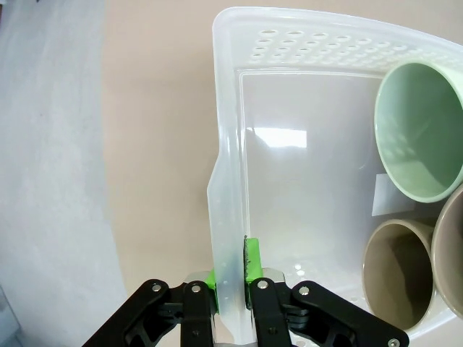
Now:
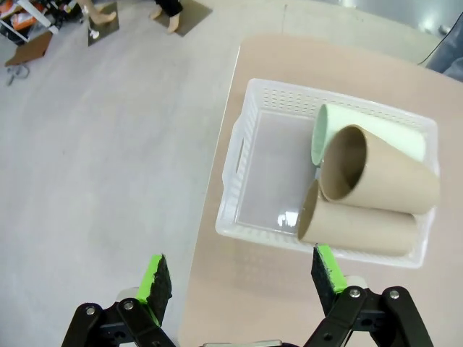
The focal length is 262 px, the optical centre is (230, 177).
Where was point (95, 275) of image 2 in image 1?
[102, 226]
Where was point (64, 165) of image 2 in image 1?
[44, 126]
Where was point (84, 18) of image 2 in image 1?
out of view
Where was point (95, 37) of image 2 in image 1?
out of view
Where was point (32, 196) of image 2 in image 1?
[25, 167]
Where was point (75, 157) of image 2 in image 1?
[52, 116]
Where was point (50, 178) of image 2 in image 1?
[36, 144]
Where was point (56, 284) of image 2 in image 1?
[71, 244]
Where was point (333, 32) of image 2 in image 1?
out of view
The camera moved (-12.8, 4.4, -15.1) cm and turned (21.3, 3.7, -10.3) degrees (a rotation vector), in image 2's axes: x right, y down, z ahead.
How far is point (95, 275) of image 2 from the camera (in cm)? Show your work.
In image 1: (102, 226)
Lens distortion: too large to triangulate
Estimated depth ~ 130.2 cm
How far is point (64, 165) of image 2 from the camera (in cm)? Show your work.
In image 1: (44, 126)
Lens distortion: too large to triangulate
Estimated depth ~ 143.7 cm
